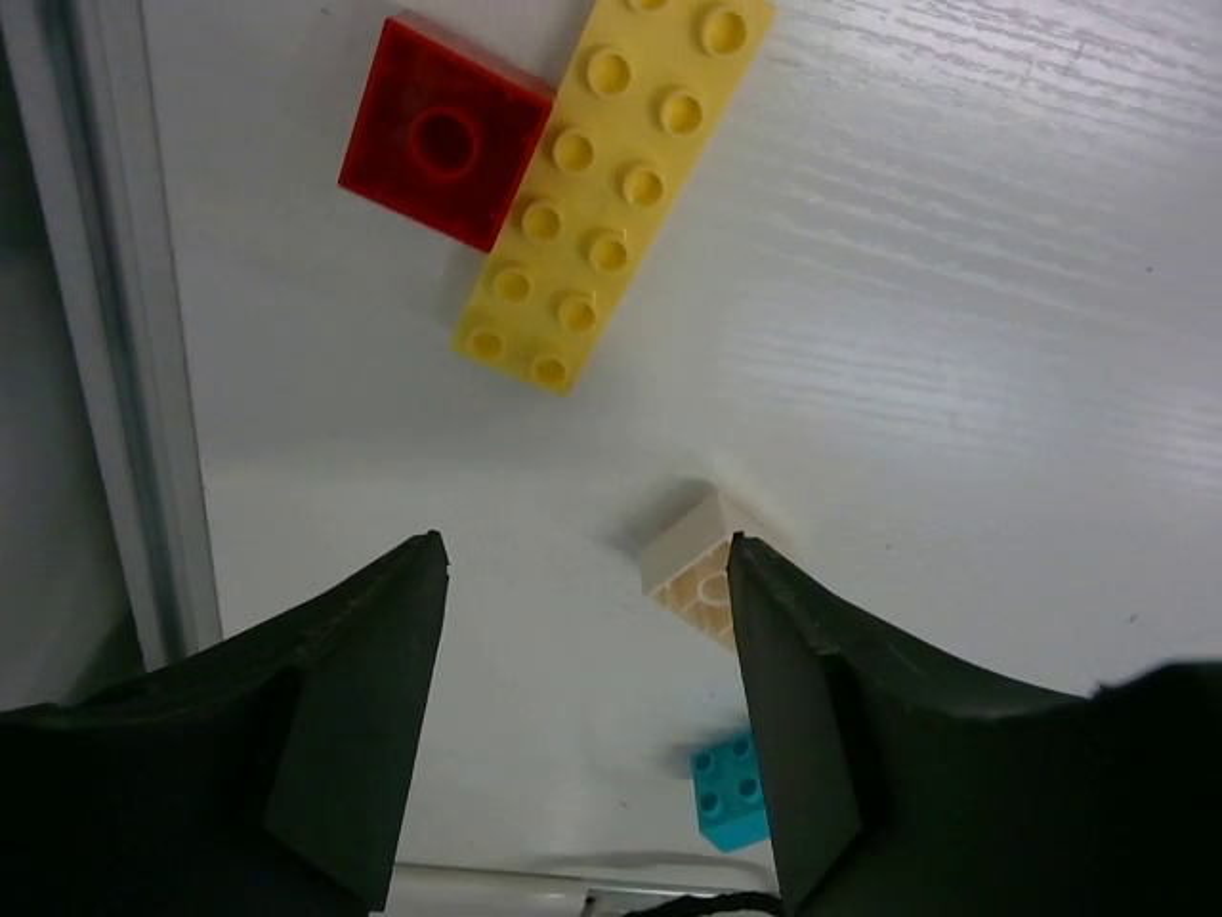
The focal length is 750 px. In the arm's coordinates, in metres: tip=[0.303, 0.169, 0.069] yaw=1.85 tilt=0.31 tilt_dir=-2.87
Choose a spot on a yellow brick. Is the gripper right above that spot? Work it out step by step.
Yellow brick: at (659, 65)
Where the gripper would land: (591, 410)
Offset right in the picture ≈ 0.015 m
Offset up in the picture ≈ 0.083 m
Picture right, in the arm's axes = (cos(yaw), sin(yaw)) = (cos(1.85), sin(1.85)) = (-0.276, 0.961)
Picture up, in the arm's axes = (-sin(yaw), cos(yaw)) = (-0.961, -0.276)
Move = offset right × picture right + offset up × picture up = 0.015 × (-0.276, 0.961) + 0.083 × (-0.961, -0.276) = (-0.084, -0.008) m
New position = tip + move = (0.303, 0.169) + (-0.084, -0.008) = (0.219, 0.161) m
Length of the move = √((-0.084)² + (-0.008)²) = 0.084 m
Lined up (within 0.02 m)? 0.084 ≥ 0.02, so no
